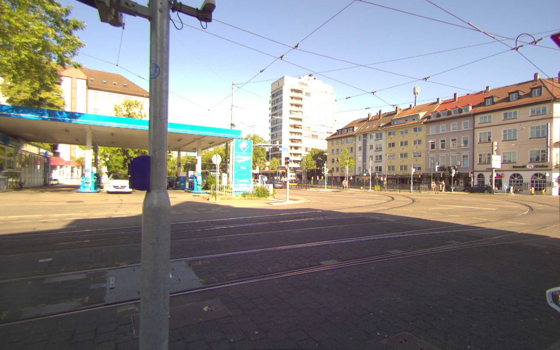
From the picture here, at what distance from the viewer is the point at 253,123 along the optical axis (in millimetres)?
32126

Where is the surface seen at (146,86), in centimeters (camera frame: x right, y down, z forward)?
(-75, -48, 158)

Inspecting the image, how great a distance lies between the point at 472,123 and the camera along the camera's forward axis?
54.9 metres

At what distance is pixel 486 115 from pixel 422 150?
1354 cm

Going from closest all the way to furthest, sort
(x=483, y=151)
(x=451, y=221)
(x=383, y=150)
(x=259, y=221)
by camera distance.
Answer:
(x=259, y=221) → (x=451, y=221) → (x=483, y=151) → (x=383, y=150)

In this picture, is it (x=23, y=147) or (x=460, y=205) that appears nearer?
(x=460, y=205)

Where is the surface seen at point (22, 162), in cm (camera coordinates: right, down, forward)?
(-2437, -137, 2697)

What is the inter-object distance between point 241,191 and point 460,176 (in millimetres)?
53582

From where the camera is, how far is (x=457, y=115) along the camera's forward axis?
57275mm

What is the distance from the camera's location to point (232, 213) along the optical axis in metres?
10.6

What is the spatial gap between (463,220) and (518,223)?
5.00 ft

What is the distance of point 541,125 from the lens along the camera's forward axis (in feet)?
151

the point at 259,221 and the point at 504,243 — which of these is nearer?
the point at 504,243

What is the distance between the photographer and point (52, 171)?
123 feet

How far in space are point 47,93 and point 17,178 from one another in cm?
2941

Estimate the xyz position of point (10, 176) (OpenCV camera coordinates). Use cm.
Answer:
(-1919, -1, 2029)

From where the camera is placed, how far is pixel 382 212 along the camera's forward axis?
11804 millimetres

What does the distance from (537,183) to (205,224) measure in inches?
2427

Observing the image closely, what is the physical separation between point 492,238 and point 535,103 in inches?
2178

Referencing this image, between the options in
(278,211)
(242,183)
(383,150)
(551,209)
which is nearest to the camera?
(278,211)

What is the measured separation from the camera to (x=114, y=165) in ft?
146

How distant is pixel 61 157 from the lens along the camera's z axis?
1789 inches

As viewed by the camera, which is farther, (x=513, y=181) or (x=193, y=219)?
(x=513, y=181)
